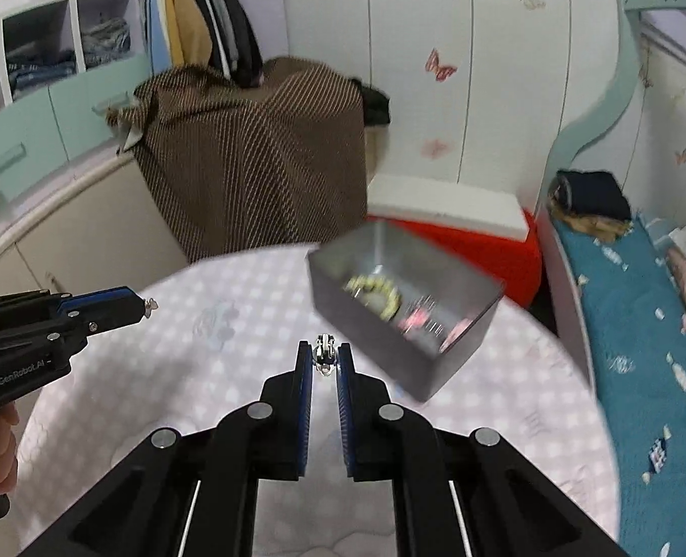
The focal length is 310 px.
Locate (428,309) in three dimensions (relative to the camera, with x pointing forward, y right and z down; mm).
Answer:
(296, 84, 30)

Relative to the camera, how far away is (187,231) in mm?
876

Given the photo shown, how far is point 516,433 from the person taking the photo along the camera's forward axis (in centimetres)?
19.4

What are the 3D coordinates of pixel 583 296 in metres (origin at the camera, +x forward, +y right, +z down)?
(0.676, 0.670, 0.052)

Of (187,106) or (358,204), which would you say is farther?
(358,204)

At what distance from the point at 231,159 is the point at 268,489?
0.648 meters

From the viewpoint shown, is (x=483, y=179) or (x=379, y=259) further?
(x=483, y=179)

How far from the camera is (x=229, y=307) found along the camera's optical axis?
31.2 centimetres

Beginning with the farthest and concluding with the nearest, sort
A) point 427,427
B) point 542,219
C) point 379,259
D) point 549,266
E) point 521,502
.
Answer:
point 542,219, point 549,266, point 379,259, point 427,427, point 521,502

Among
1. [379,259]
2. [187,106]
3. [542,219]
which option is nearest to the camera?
[379,259]

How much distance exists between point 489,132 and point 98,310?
131.7cm

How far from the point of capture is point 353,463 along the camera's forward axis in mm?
69

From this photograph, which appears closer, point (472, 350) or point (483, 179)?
point (472, 350)

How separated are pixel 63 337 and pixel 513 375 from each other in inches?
12.37

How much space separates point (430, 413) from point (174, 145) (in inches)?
31.43

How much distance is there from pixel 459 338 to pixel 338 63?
4.139 ft

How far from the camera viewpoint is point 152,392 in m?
0.232

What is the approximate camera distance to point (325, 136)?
737 mm

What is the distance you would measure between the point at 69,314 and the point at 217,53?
1.126m

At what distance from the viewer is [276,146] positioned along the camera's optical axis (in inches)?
22.99

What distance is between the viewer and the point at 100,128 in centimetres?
60.9

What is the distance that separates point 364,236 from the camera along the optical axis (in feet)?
0.987

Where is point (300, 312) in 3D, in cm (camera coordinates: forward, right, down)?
(30.5, -4.1, 3.4)
